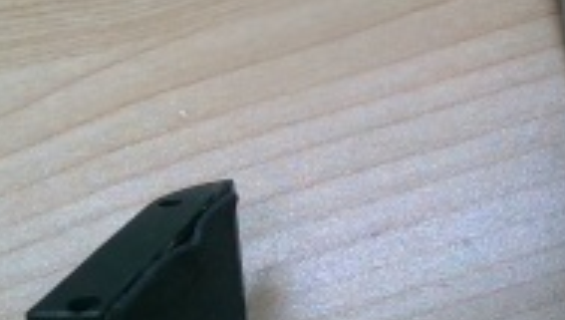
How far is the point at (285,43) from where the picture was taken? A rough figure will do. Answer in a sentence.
I'd say 14 centimeters.
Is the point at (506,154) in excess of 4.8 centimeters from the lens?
yes
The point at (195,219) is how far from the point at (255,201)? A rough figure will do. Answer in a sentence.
It comes to 4 centimeters.
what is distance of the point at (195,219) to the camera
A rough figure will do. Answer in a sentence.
I'd say 8 centimeters.
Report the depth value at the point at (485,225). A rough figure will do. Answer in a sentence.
It's 11 centimeters away.
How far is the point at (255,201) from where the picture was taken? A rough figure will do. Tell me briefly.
Close to 12 centimeters.
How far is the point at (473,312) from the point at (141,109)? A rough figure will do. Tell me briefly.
Around 7 centimeters, point to point.
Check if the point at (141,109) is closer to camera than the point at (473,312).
no
